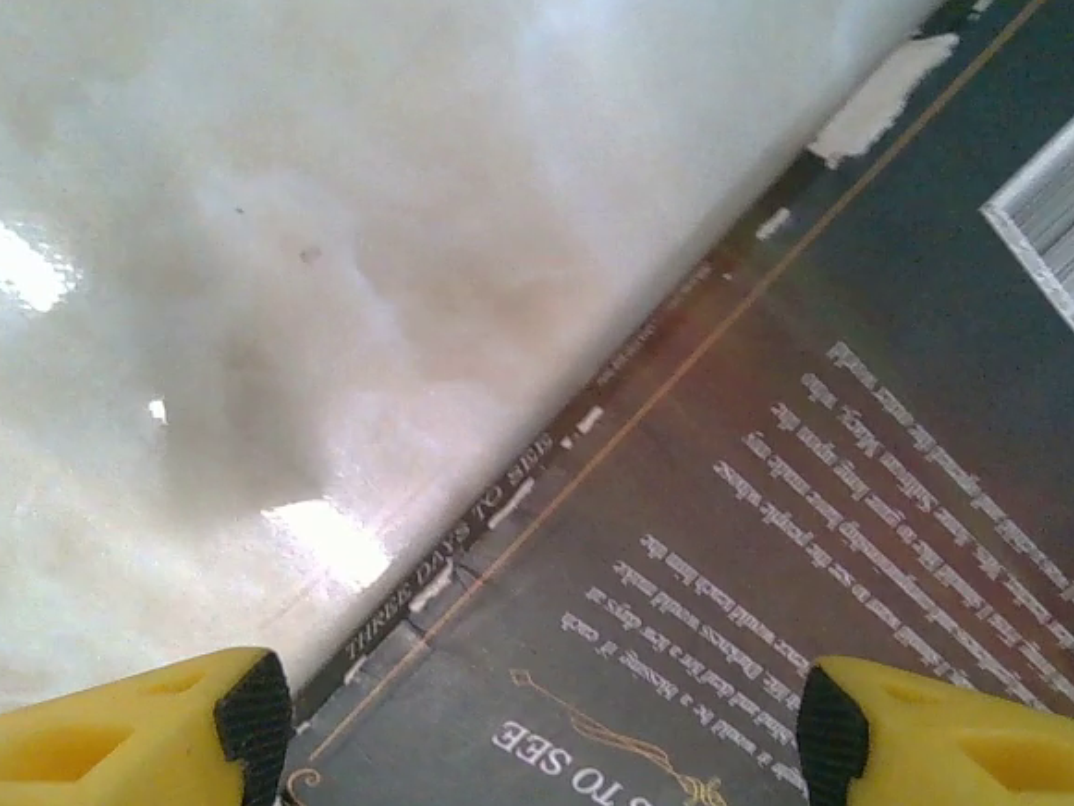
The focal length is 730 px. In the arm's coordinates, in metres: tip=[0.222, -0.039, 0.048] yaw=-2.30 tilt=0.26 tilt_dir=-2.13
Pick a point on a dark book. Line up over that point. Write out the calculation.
Dark book: pixel (845, 529)
Going straight down, the gripper lands at: (499, 566)
Offset right in the picture ≈ 0.062 m
Offset up in the picture ≈ 0.000 m
Picture right, in the arm's axes = (cos(yaw), sin(yaw)) = (cos(-2.30), sin(-2.30)) = (-0.666, -0.746)
Picture up, in the arm's axes = (-sin(yaw), cos(yaw)) = (0.746, -0.666)
Move = offset right × picture right + offset up × picture up = 0.062 × (-0.666, -0.746) + 0.000 × (0.746, -0.666) = (-0.041, -0.046) m
Goal = tip + move = (0.222, -0.039) + (-0.041, -0.046) = (0.181, -0.085) m
Distance to move = √((-0.041)² + (-0.046)²) = 0.062 m
Lined up to begin with (within 0.02 m)? 0.062 ≥ 0.02, so no
